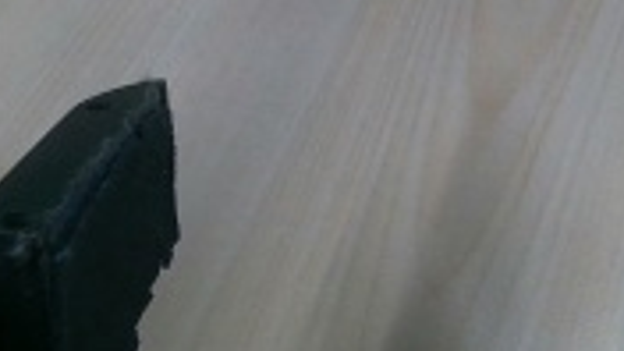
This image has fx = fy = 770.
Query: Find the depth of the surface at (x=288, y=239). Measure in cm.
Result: 15.8 cm
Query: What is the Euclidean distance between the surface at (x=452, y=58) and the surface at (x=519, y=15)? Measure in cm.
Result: 2.3 cm
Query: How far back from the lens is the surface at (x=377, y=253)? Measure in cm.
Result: 15.8 cm
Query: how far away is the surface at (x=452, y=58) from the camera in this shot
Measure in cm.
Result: 17.9 cm
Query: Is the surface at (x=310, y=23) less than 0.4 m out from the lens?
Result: yep
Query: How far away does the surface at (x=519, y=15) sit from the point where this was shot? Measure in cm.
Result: 18.5 cm
